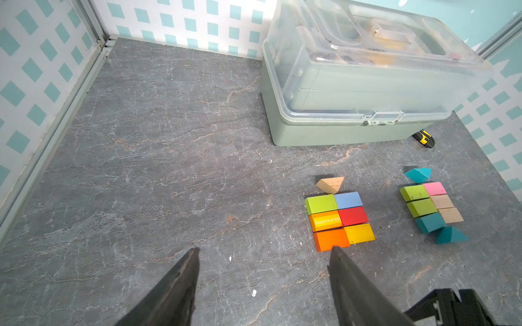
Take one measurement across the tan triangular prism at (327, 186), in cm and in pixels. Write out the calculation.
Physical size ≈ 4.8 cm
Opposite edges: (317, 187), (341, 185)
Apparent size = √((341 − 317)² + (187 − 185)²) = 24 px
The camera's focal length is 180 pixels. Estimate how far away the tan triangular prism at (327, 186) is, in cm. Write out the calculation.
Depth = focal length × physical size / apparent size = 180 × 4.8 / 24 = 36.0 cm
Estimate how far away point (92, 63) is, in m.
0.474
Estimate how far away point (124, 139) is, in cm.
35.4
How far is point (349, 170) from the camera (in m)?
0.434
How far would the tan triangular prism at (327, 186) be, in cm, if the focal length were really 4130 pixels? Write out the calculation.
Depth = focal length × physical size / apparent size = 4130 × 4.8 / 24 = 826.0 cm
